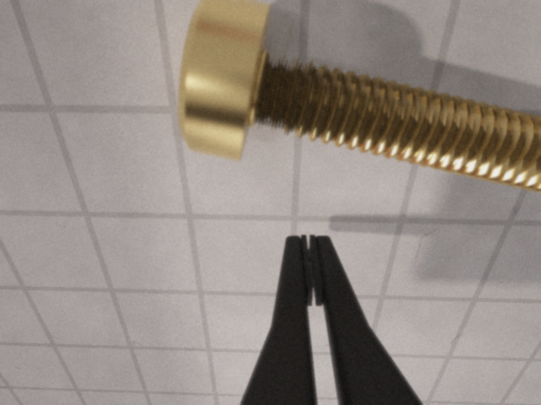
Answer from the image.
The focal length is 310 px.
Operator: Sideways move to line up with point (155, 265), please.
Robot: The left/right displacement of point (155, 265) relative to the tool tip is 2.5 inches to the left.
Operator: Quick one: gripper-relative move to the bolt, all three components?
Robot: The three-part move needed to put the fingertips on the bolt is 0.1 inches to the right, 2.0 inches up and 0.5 inches back.
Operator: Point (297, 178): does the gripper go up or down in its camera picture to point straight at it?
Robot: For the jaws to point directly at point (297, 178), the camera frame direction is up.
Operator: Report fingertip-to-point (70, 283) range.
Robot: The distance separating point (70, 283) from the fingertips is 4.4 inches.
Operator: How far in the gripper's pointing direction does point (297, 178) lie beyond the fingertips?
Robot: Point (297, 178) lies ahead of the gripper tips, along the gripper axis, by 0.5 inches.
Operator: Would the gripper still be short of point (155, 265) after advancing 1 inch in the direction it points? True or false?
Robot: false
